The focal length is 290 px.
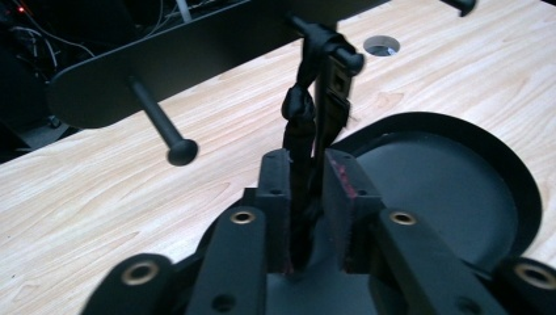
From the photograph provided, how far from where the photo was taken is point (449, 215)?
24.9cm

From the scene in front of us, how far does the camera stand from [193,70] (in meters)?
0.107

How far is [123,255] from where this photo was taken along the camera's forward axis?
0.855 ft

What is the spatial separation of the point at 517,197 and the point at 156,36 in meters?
0.301

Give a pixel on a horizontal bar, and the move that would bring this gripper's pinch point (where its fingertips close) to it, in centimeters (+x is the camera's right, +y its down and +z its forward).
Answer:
(197, 53), offset (-3.9, -4.6, -1.0)

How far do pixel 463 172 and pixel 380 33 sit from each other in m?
0.244

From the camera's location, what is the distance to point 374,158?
29.0cm

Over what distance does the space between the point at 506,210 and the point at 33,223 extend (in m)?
0.453

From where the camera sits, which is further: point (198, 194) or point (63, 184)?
point (63, 184)

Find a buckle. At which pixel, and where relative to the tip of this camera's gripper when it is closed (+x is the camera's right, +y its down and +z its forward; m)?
(340, 80), offset (0.012, -0.034, -0.016)

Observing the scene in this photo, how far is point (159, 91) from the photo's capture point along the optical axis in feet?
0.344

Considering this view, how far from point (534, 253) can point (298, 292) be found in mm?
191

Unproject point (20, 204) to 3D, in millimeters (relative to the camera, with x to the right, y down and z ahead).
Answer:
(-278, 50, 305)

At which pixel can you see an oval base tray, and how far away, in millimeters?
[453,197], 258 millimeters

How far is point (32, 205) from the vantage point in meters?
0.302

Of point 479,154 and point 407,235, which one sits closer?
point 407,235

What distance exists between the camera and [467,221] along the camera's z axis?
24.5 centimetres

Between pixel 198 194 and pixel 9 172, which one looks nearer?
pixel 198 194

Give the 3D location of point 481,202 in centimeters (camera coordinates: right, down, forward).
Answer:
(18.2, 4.0, 25.3)

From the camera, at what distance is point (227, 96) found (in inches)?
14.52
